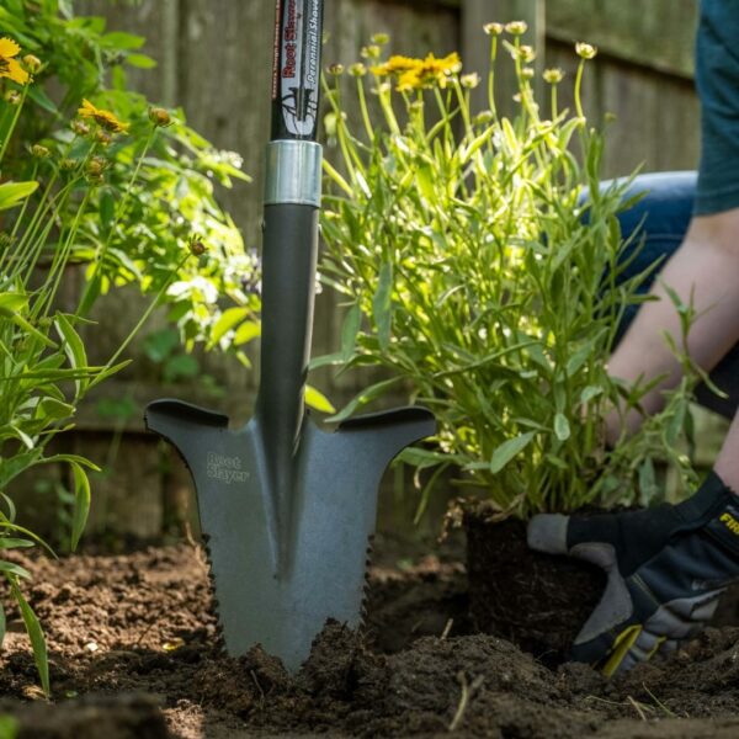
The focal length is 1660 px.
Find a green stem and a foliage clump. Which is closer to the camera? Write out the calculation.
Green stem: pixel (112, 230), depth ~ 106.3 cm
Foliage clump: pixel (489, 278), depth ~ 122.8 cm
Compare the depths: 106.3 < 122.8
Closer: green stem
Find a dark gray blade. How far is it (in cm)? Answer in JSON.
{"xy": [308, 530], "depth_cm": 111.5}
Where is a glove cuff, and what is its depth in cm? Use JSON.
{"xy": [703, 503], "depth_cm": 118.1}
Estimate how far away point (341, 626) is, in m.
1.086
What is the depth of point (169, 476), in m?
1.619
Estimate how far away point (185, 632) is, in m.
1.220
